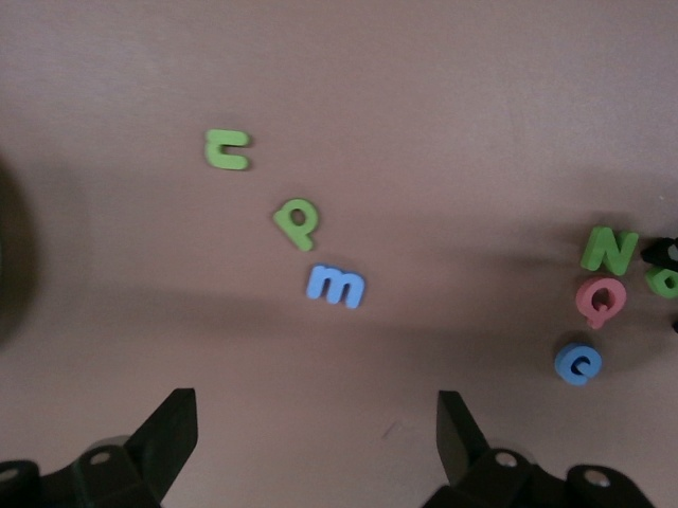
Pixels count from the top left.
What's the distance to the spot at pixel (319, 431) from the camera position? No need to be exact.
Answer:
Approx. 12 in.
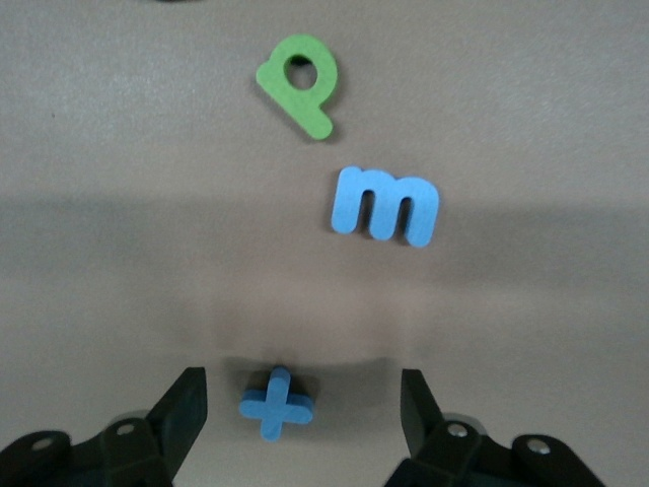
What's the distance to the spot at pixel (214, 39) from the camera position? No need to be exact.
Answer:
Approx. 5 in.
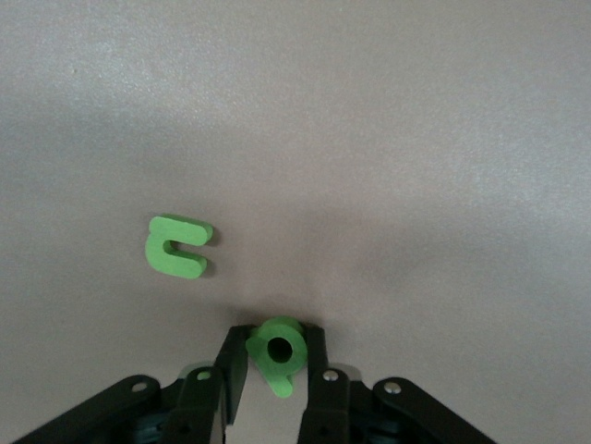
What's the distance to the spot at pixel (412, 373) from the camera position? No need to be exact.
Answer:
Approx. 6 in.
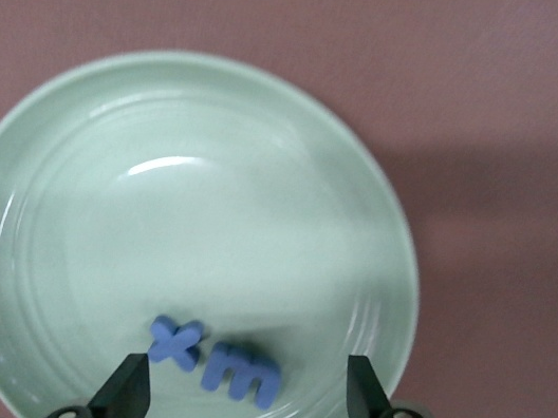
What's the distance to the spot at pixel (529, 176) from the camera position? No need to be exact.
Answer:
Approx. 7 in.
